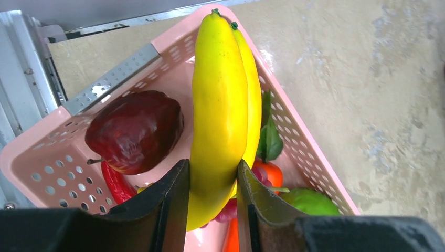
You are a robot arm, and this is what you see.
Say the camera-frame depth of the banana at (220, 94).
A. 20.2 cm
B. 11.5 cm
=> B.
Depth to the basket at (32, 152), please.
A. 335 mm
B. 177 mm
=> B.
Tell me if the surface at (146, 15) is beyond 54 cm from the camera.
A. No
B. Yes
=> A.
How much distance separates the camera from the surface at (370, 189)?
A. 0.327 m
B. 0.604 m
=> A.
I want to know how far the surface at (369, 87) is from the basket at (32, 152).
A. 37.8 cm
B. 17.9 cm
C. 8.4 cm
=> A.
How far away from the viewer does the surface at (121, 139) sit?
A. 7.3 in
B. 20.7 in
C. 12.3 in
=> A.
